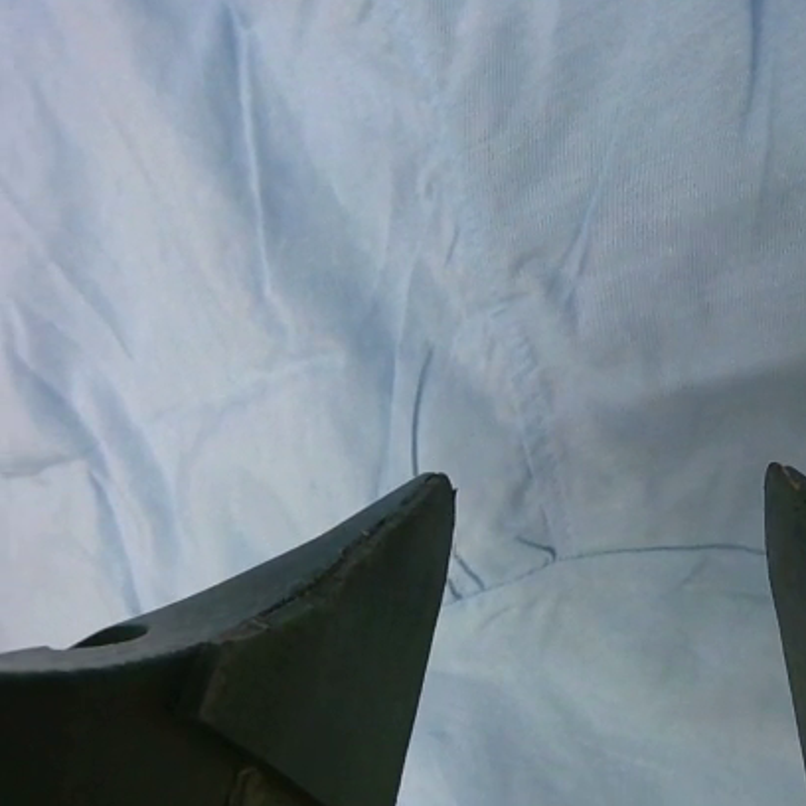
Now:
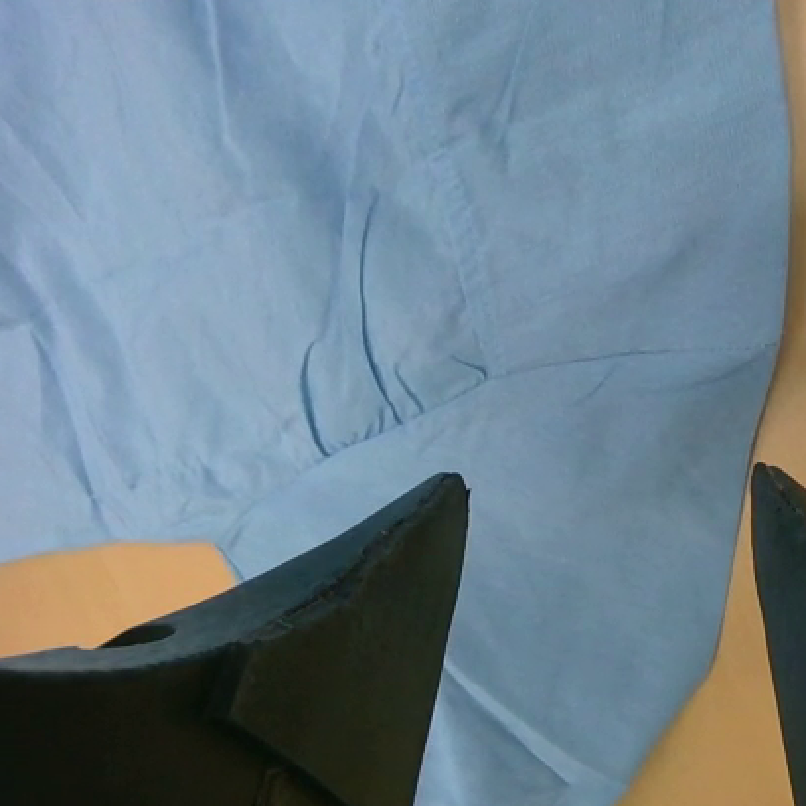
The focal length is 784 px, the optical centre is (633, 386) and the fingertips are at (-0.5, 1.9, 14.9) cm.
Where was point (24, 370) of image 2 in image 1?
[82, 505]
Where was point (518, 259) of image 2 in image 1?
[592, 431]
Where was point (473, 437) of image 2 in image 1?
[540, 618]
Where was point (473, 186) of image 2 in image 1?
[538, 347]
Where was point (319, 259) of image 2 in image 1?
[367, 422]
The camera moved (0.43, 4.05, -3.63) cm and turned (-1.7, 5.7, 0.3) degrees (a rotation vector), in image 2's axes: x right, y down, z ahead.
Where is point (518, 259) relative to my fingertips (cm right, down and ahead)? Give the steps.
In image 1: (592, 431)
Lens distortion: small
Without the rotation = (592, 431) rotated by (1.7, -5.7, -0.3) degrees = (513, 408)
Shift in y = 408 − 259 = 149 px
Pixels from centre = 408 − 386 = 22 px
Depth = (focal length × move down − pixels from centre × move ahead) ÷ shift = (784 × 4.05 − 22 × (-3.63)) ÷ 149 = (3175.2 − (-79.86)) ÷ 149 = 3255.06 ÷ 149 = 21.8 cm
Right of the camera = (x − centre x) × depth ÷ focal length = (518 − 633) × 21.8 ÷ 784 = -3.2 cm
Down from the camera = (y − centre y) × depth ÷ focal length = (259 − 386) × 21.8 ÷ 784 = -3.5 cm
From the fingertips = (right, down, depth) − fingertips = (-3.2, -3.5, 21.8) − (-0.5, 1.9, 14.9) = (-2.7, -5.4, 6.9) cm
Is that point where the fingertips would close? no
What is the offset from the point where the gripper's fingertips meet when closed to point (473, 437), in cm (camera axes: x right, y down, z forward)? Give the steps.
In image 1: (540, 618)
Lens distortion: small
Without the rotation = (540, 618) rotated by (1.7, -5.7, -0.3) degrees = (462, 597)
Shift in y = 597 − 437 = 160 px
Pixels from centre = 597 − 386 = 211 px
Depth = (focal length × move down − pixels from centre × move ahead) ÷ shift = (784 × 4.05 − 211 × (-3.63)) ÷ 160 = (3175.2 − (-765.93)) ÷ 160 = 3941.13 ÷ 160 = 24.6 cm
Right of the camera = (x − centre x) × depth ÷ focal length = (473 − 633) × 24.6 ÷ 784 = -5.0 cm
Down from the camera = (y − centre y) × depth ÷ focal length = (437 − 386) × 24.6 ÷ 784 = 1.6 cm
From the fingertips = (right, down, depth) − fingertips = (-5.0, 1.6, 24.6) − (-0.5, 1.9, 14.9) = (-4.5, -0.3, 9.7) cm
Is that point where the fingertips would close? no
